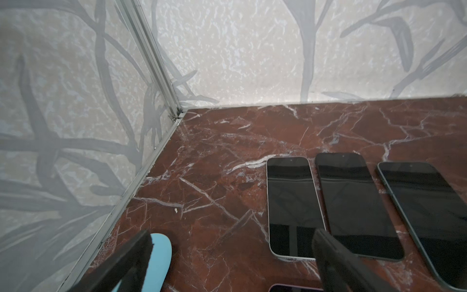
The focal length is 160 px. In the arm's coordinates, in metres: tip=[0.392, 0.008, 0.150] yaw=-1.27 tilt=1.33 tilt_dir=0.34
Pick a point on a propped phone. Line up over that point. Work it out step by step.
Propped phone: pixel (294, 209)
Where the gripper would land: below the image
Error right in the image ≈ 0.068 m
Error up in the image ≈ 0.081 m
Image right, in the arm's axes = (cos(yaw), sin(yaw)) = (cos(-1.27), sin(-1.27)) = (0.296, -0.955)
Image up, in the arm's axes = (-sin(yaw), cos(yaw)) = (0.955, 0.296)
Move = error right * image right + error up * image up = 0.068 * (0.296, -0.955) + 0.081 * (0.955, 0.296) = (0.097, -0.041) m
Goal = tip + move = (0.392, 0.008) + (0.097, -0.041) = (0.489, -0.033) m
Distance to move = sqrt(0.097^2 + (-0.041)^2) = 0.105 m
Lined up already (within 0.02 m)? 0.105 >= 0.02, so no
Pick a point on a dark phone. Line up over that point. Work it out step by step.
Dark phone: pixel (360, 224)
Where the gripper would land: below the image
Error right in the image ≈ 0.143 m
Error up in the image ≈ 0.056 m
Image right, in the arm's axes = (cos(yaw), sin(yaw)) = (cos(-1.27), sin(-1.27)) = (0.296, -0.955)
Image up, in the arm's axes = (-sin(yaw), cos(yaw)) = (0.955, 0.296)
Move = error right * image right + error up * image up = 0.143 * (0.296, -0.955) + 0.056 * (0.955, 0.296) = (0.096, -0.120) m
Goal = tip + move = (0.392, 0.008) + (0.096, -0.120) = (0.488, -0.112) m
Distance to move = sqrt(0.096^2 + (-0.120)^2) = 0.154 m
Lined up already (within 0.02 m)? 0.154 >= 0.02, so no
